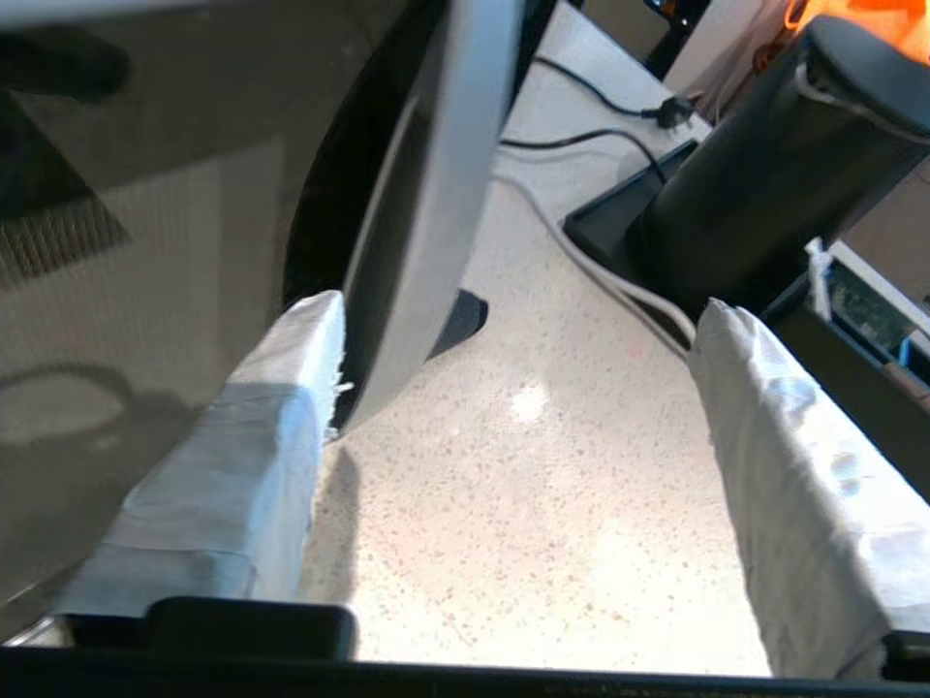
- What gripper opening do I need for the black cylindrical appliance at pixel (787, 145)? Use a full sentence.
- Side to side, the width of the black cylindrical appliance at pixel (787, 145) is about 10.7cm.
